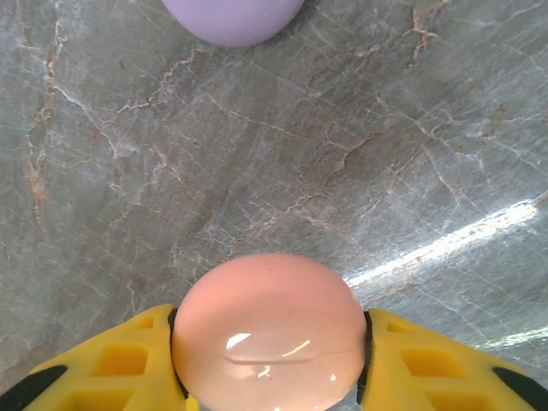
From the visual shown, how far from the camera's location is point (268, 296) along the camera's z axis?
0.240 ft

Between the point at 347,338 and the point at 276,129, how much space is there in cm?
7.9

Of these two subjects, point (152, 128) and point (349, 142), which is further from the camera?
point (152, 128)

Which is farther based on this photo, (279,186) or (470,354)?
(279,186)

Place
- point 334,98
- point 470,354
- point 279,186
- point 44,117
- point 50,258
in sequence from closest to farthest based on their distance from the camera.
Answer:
1. point 470,354
2. point 334,98
3. point 279,186
4. point 44,117
5. point 50,258

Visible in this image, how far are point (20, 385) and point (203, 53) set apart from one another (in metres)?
0.108

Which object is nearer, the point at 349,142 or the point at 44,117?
the point at 349,142

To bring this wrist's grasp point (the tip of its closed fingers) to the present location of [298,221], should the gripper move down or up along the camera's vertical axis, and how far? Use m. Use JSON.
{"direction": "up", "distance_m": 0.027}

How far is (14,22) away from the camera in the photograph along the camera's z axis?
0.138 metres

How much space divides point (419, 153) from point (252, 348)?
0.084 metres

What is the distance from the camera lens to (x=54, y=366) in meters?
0.063

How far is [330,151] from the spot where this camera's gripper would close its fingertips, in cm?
6.4

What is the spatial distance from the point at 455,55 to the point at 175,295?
0.546 ft

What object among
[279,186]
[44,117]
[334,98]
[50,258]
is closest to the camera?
[334,98]

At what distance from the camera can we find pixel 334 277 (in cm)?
8.1

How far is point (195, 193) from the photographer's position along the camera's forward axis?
0.149m

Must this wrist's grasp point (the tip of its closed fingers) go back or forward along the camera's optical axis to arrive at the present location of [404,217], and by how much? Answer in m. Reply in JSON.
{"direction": "forward", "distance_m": 0.032}

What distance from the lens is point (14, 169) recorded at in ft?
0.578

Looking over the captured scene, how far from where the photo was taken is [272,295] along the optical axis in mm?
73

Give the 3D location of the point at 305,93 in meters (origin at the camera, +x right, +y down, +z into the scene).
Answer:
(0.010, -0.038, 0.116)

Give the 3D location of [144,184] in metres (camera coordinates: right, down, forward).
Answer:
(-0.062, -0.008, 0.155)

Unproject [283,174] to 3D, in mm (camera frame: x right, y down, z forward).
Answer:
(3, -11, 132)

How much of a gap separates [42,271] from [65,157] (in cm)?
9.3

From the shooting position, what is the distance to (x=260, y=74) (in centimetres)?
11.8

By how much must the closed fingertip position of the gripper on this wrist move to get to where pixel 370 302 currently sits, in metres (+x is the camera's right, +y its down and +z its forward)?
(0.040, 0.009, 0.053)

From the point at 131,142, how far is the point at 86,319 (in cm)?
14.1

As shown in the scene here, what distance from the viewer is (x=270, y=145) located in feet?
0.422
